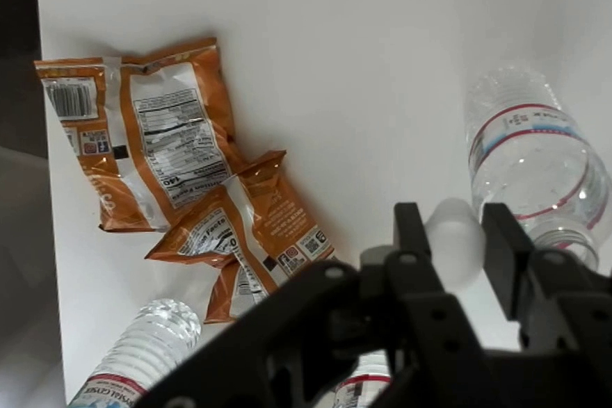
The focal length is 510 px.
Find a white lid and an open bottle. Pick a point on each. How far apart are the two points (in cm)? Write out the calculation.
White lid: pixel (455, 245), depth ≈ 16.7 cm
Open bottle: pixel (524, 149), depth ≈ 22.4 cm
Offset across the image ≈ 5.4 cm
Depth offset = 22.4 - 16.7 = 5.7 cm
Straight-line distance = sqrt(offset across the image^2 + depth offset^2) = sqrt(5.4^2 + 5.7^2) = 7.9 cm
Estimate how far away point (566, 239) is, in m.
0.186
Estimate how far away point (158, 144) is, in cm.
37.2
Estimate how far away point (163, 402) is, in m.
0.082
